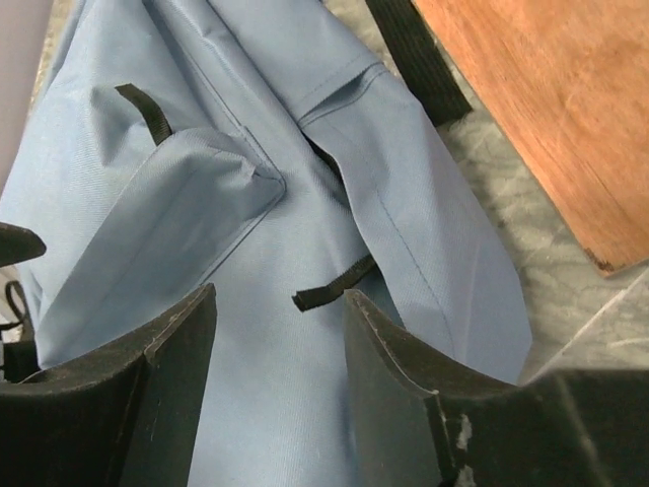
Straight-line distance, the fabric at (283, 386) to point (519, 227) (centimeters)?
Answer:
15.1
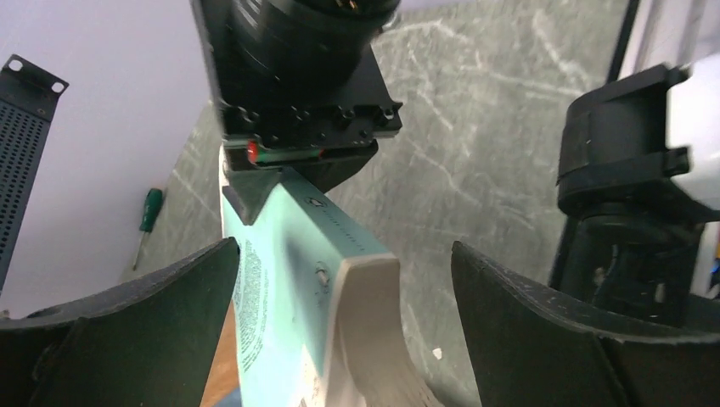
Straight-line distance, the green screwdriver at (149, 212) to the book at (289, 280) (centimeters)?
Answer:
65.6
